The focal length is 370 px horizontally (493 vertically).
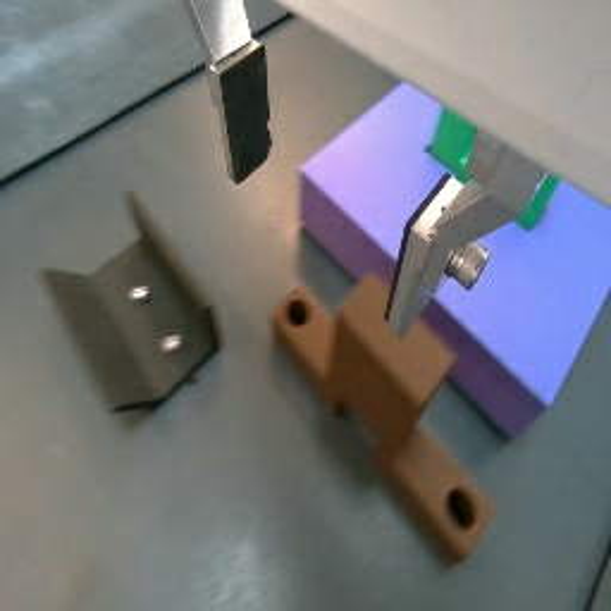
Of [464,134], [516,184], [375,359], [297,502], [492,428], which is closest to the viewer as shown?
[516,184]

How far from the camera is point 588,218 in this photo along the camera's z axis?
0.307m

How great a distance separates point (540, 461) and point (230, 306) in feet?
0.855

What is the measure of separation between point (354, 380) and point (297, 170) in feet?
0.745

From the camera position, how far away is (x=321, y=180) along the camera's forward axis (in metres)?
0.319

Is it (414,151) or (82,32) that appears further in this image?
(82,32)

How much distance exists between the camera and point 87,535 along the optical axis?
0.247 meters

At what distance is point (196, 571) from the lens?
0.240 m

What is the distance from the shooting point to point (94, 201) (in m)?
0.376

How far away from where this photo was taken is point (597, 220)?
0.306 meters

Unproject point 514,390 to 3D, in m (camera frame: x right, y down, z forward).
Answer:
(0.146, 0.043, 0.250)

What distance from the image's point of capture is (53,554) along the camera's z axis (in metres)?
0.242

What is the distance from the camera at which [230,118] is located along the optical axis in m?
0.146

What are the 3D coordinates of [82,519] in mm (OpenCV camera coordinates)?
(-147, 109, 251)

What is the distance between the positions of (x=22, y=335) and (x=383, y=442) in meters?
0.298

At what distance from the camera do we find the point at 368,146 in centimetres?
34.0

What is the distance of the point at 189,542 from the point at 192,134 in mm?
323

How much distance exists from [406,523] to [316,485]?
6.5cm

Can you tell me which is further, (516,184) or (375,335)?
(375,335)

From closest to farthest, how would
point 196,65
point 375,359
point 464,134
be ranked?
point 375,359 < point 464,134 < point 196,65

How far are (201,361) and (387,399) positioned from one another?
156mm

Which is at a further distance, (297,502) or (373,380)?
(297,502)

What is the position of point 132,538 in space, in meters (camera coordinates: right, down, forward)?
(-0.111, 0.117, 0.247)
